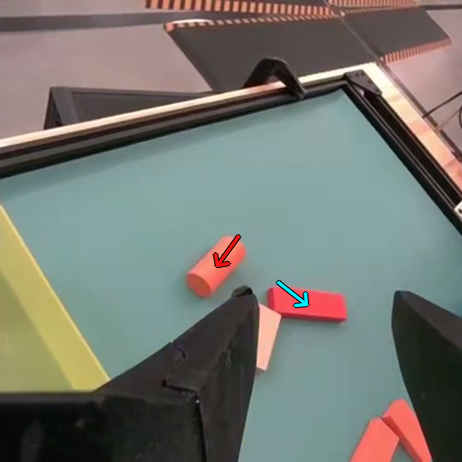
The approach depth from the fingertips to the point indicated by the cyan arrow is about 28.8 cm.
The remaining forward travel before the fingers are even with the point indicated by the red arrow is 26.3 cm.
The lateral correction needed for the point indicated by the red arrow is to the left.
